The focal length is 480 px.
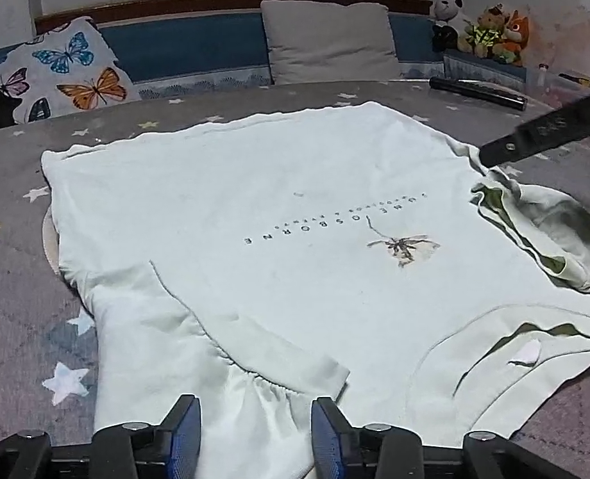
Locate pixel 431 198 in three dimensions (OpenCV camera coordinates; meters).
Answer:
(0.107, -0.034, 0.364)

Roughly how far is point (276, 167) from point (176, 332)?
24.4cm

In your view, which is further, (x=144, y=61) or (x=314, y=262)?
(x=144, y=61)

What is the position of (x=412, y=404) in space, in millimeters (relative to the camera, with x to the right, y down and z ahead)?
(49, 66, 183)

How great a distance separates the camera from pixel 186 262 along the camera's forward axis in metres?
0.28

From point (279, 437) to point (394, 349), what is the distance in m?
0.08

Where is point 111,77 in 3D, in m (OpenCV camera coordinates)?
(-0.652, -0.607, 1.585)

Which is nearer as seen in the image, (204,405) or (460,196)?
(204,405)

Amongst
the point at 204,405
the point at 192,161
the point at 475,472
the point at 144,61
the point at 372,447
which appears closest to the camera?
the point at 475,472

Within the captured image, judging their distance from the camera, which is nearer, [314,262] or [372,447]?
[372,447]

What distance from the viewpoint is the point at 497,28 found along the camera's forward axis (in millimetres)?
1957

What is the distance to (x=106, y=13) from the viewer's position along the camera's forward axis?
6.703 feet

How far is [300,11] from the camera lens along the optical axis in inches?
73.39

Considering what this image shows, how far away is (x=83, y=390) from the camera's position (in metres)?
0.19

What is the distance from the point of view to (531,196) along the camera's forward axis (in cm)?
35.1

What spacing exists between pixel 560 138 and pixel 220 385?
25.8 centimetres

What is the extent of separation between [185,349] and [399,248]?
16.1 cm

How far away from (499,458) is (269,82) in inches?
81.37

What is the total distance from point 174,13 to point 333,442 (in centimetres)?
242.4

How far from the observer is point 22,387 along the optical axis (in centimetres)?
18.8

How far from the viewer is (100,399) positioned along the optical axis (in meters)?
0.16

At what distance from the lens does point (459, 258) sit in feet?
0.94

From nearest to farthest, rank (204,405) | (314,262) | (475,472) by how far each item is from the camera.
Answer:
(475,472) → (204,405) → (314,262)
